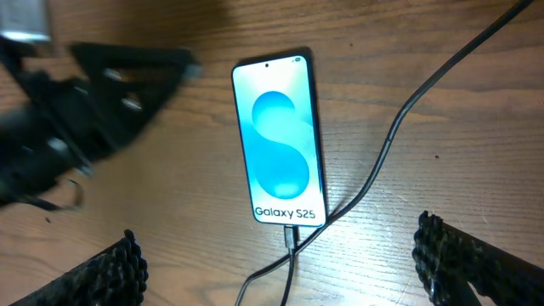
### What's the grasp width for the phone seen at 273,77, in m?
0.076 m

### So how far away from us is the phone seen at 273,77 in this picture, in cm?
24.1 cm

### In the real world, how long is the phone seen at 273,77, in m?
0.158 m

